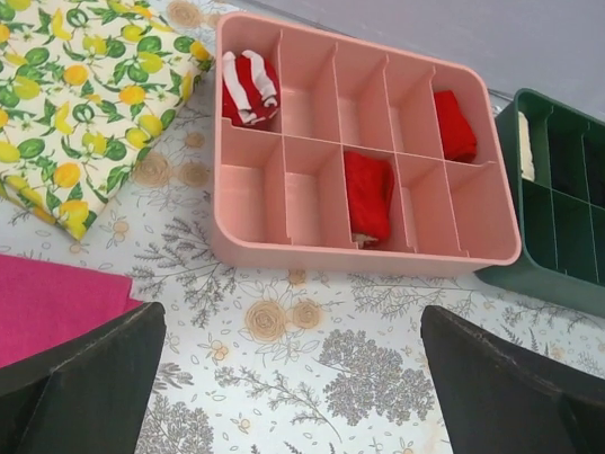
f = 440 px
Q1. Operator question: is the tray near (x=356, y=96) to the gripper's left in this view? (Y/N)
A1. N

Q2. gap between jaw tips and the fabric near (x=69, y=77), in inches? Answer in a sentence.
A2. The fabric near (x=69, y=77) is 15.0 inches away.

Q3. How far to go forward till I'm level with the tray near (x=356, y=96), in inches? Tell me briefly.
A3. Looks like 15.4 inches.

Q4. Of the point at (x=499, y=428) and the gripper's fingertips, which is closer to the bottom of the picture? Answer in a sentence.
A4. The point at (x=499, y=428) is closer to the bottom edge than the gripper's fingertips.

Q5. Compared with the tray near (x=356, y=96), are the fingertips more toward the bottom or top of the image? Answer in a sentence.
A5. The fingertips are closer to the bottom edge than the tray near (x=356, y=96).

